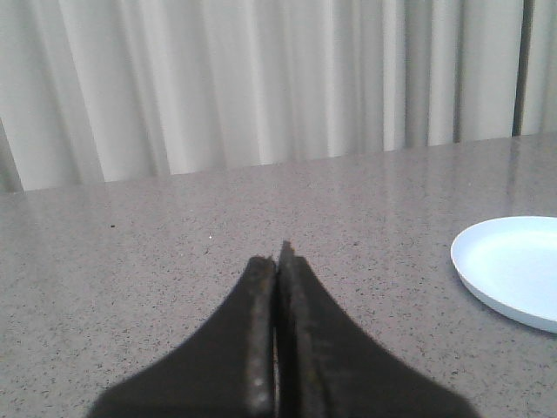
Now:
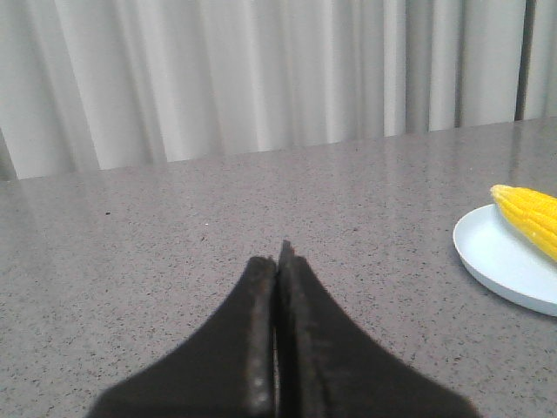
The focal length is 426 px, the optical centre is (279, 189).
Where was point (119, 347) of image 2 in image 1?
[126, 360]
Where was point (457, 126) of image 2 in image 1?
[456, 141]
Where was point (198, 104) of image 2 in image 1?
[202, 118]
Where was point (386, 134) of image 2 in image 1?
[386, 148]
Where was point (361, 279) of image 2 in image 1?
[361, 293]
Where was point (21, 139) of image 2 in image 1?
[28, 152]
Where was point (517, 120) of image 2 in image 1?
[515, 135]
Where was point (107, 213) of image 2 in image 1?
[112, 226]
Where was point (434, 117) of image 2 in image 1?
[433, 132]
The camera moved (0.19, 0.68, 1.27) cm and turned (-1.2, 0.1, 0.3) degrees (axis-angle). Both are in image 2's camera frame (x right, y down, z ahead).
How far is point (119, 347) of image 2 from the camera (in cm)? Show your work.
Same point in image 1: (126, 360)
Lens distortion: small
With the camera's turn undone = (126, 360) rotated by (1.2, -0.1, -0.3) degrees = (127, 351)
Shift in x = 127 - 119 = 8 px, too small to triangulate
Estimated depth ~ 35.7 cm
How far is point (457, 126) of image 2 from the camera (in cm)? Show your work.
Same point in image 1: (456, 141)
Lens distortion: small
With the camera's turn undone = (456, 141) rotated by (1.2, -0.1, -0.3) degrees = (455, 131)
Shift in y = 131 - 126 = 5 px, too small to triangulate
Estimated depth ~ 83.5 cm
